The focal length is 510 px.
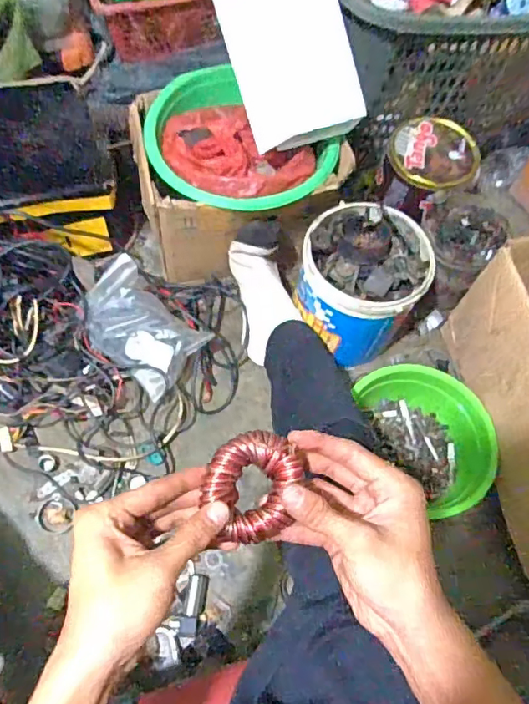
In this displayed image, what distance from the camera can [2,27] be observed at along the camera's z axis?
28.31 inches

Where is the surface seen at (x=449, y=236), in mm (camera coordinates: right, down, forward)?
(290, -177, 855)

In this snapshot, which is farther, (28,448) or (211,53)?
(211,53)

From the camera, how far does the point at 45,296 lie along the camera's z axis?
0.76 metres

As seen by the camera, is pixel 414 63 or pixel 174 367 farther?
pixel 414 63

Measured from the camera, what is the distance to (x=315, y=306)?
758 millimetres

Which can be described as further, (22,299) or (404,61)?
(404,61)

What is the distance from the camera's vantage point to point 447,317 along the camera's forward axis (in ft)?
2.90

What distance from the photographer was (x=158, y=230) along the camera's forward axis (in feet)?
2.57

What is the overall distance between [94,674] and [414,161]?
0.86 meters

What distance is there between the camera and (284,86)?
0.75 meters

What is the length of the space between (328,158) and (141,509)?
0.62 meters

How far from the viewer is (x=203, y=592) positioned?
0.66 meters

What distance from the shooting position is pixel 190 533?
29.2cm

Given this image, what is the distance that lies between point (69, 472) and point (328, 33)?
712 mm

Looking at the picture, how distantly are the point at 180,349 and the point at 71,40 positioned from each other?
1.575ft

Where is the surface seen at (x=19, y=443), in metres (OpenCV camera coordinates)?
(-0.373, 0.139, 0.739)

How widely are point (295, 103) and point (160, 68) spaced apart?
0.790ft

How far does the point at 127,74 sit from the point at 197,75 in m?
0.12

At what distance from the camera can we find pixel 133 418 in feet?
2.53

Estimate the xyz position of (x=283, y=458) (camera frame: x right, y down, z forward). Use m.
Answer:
(0.012, 0.072, 0.335)
